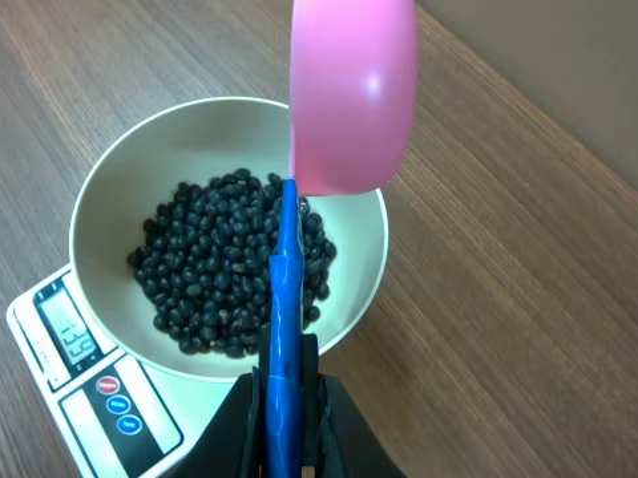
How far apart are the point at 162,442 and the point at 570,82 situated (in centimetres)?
43.1

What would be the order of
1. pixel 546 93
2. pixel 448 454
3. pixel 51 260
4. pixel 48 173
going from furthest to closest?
pixel 546 93
pixel 48 173
pixel 51 260
pixel 448 454

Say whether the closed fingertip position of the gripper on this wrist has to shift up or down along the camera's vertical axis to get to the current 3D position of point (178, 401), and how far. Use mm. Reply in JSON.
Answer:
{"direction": "down", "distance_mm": 66}

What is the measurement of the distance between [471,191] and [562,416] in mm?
179

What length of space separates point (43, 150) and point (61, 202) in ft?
0.186

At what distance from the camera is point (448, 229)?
356mm

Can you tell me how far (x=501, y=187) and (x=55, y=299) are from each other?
0.359 metres

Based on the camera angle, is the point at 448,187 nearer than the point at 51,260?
No

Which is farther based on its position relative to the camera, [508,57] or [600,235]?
[508,57]

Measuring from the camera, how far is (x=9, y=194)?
0.330 meters

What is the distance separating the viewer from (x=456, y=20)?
443mm

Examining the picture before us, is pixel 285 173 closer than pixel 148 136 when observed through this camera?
No

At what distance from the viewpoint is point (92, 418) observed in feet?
0.840

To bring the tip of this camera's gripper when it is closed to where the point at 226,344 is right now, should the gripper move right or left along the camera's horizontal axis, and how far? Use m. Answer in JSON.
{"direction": "left", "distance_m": 0.049}

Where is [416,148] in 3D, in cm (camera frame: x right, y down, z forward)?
(8.5, -8.0, 38.6)

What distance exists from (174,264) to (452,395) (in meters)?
0.207

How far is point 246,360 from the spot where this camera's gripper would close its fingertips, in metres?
0.165

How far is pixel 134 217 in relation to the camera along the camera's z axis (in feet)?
0.883

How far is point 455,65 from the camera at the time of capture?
431 millimetres

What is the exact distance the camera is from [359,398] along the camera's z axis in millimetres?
295

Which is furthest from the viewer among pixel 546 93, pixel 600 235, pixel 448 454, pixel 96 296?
pixel 546 93

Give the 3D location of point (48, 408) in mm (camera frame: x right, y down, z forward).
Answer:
(-179, 112, 271)

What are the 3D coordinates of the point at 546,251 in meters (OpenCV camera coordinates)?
(0.181, 0.010, 0.355)

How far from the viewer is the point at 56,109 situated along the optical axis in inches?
14.49

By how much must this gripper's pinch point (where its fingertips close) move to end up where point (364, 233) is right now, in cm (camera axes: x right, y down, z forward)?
(3.3, -3.8, 16.0)

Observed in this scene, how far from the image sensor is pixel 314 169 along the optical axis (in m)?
0.133

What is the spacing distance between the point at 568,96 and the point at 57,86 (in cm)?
46.4
